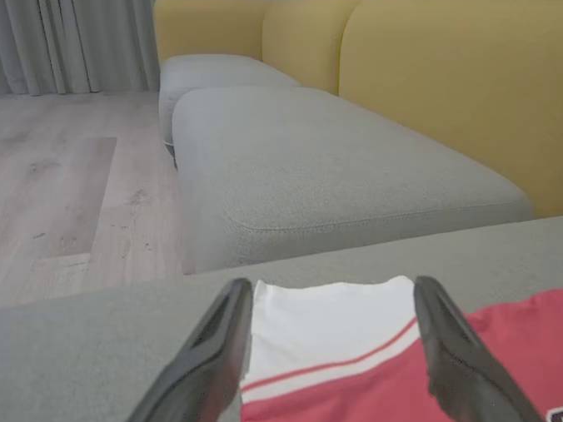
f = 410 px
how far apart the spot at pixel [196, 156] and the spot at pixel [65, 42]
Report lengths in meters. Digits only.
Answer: 2.863
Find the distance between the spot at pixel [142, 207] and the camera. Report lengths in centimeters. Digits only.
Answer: 142.3
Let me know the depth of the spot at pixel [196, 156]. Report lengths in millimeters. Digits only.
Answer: 872
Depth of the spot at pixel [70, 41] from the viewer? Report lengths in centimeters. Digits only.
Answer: 316.4
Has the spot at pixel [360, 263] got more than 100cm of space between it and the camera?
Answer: no
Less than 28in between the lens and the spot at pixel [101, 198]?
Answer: no
